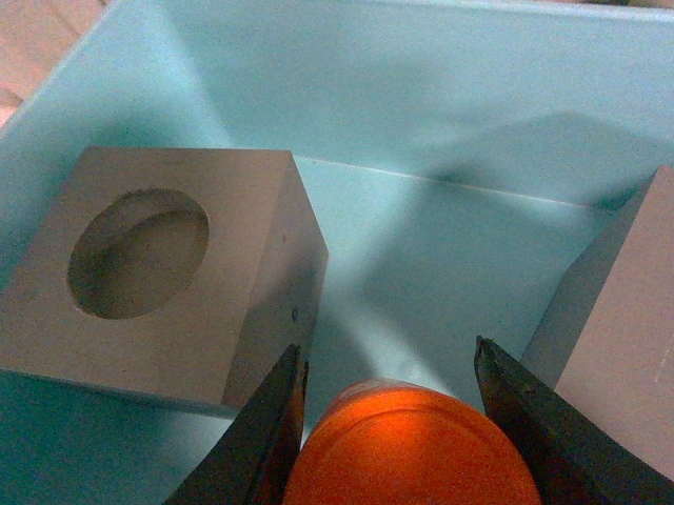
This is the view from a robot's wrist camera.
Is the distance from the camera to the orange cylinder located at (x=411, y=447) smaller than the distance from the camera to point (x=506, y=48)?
Yes.
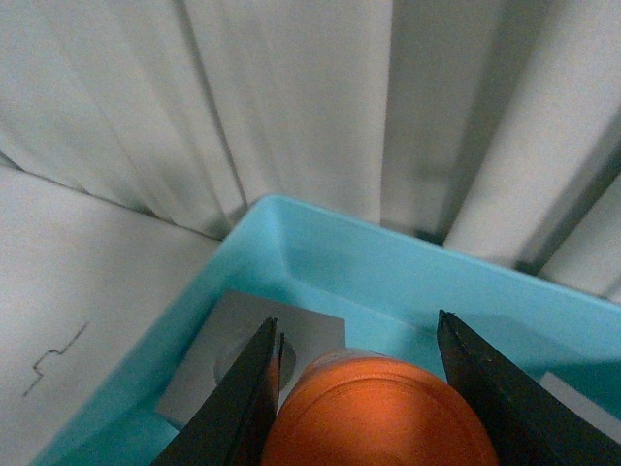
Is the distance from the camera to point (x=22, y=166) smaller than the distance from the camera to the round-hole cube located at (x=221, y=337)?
No.
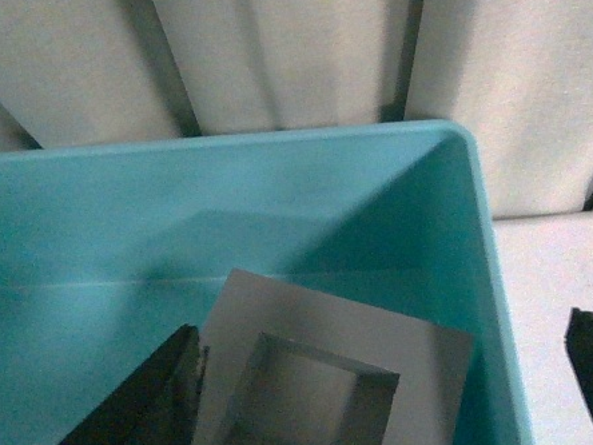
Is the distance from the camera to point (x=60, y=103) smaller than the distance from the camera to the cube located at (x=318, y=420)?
No.
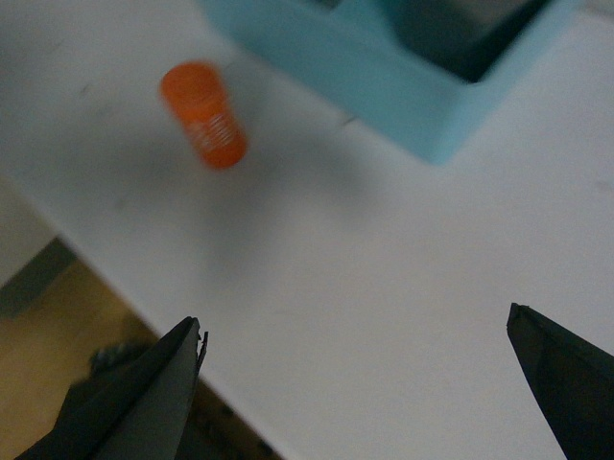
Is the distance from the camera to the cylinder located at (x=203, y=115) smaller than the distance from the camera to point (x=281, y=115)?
Yes.
